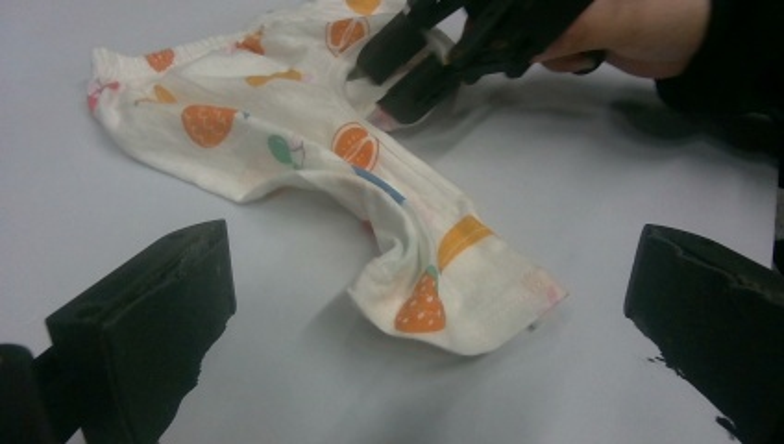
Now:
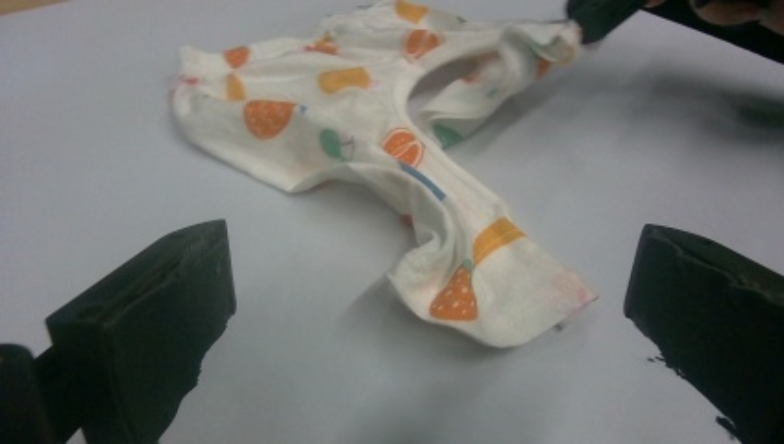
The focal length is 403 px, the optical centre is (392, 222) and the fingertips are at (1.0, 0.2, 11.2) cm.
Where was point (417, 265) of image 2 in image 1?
[378, 276]
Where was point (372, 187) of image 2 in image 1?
[329, 193]
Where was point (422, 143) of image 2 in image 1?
[375, 138]
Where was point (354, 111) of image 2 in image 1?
[297, 115]
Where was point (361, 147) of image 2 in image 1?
[312, 152]
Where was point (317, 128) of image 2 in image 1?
[263, 134]
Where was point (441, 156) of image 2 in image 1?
[398, 150]
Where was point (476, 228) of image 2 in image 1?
[441, 229]
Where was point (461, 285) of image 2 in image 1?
[426, 294]
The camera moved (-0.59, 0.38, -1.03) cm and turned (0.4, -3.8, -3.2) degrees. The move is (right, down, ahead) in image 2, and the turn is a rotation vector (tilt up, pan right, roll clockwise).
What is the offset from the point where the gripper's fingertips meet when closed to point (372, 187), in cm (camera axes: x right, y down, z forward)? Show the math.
In image 1: (329, 193)
Lens distortion: small
With the camera's turn undone = (329, 193) rotated by (-0.4, 3.8, 3.2) degrees = (358, 193)
Shift in x = 358 - 372 = -14 px
Pixels from centre = 358 - 392 = -34 px
Depth = (focal length · move right - pixels from centre · move ahead) / shift = (403 · (-0.59) - (-34) · (-1.03)) / (-14) = (-237.77 - 35.02) / (-14) = -272.79 / (-14) = 19.5 cm
Right of the camera = (x - centre x) · depth / focal length = (372 - 392) · 19.5 / 403 = -1.0 cm
Down from the camera = (y - centre y) · depth / focal length = (187 - 222) · 19.5 / 403 = -1.7 cm
From the fingertips = (right, down, depth) - fingertips = (-1.0, -1.7, 19.5) - (1.0, 0.2, 11.2) = (-2.0, -1.9, 8.3) cm
Would closing now pinch that exact spot? no
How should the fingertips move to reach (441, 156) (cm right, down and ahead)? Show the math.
In image 1: (398, 150)
Lens distortion: small, but the parallax is too slight for a reliable depth
Estimated depth ≈ 22.0 cm
Right of the camera = (x - centre x) · depth / focal length = (441 - 392) · 22.0 / 403 = 2.7 cm
Down from the camera = (y - centre y) · depth / focal length = (156 - 222) · 22.0 / 403 = -3.6 cm
From the fingertips = (right, down, depth) - fingertips = (2.7, -3.6, 22.0) - (1.0, 0.2, 11.2) = (1.7, -3.8, 10.8) cm
Would closing now pinch that exact spot? no
